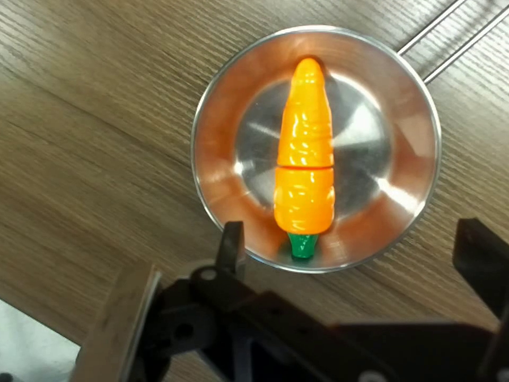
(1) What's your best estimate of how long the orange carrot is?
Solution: It measures roughly 4.3 inches.
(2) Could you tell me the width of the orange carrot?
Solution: roughly 1.2 inches
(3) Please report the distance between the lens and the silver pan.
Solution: It's about 9.0 inches away.
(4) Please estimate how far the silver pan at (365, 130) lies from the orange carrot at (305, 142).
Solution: That's roughly 1.9 inches.
